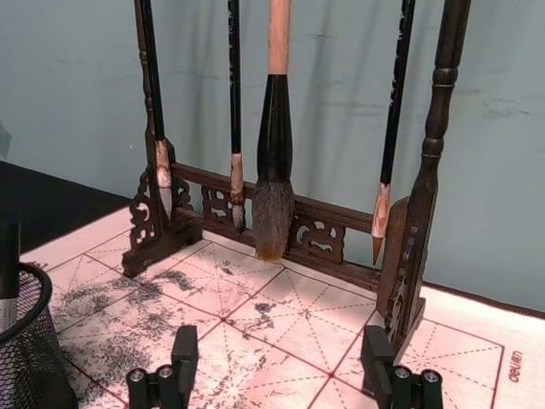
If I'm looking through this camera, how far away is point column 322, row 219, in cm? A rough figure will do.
Approximately 31 cm.

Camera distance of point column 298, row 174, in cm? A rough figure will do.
About 45 cm.

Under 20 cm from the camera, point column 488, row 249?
No

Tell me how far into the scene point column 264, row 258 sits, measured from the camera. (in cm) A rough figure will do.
Close to 33 cm.

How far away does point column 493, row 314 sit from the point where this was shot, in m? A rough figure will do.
The depth is 0.35 m.

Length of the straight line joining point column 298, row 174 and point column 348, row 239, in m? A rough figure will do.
Roughly 0.09 m.

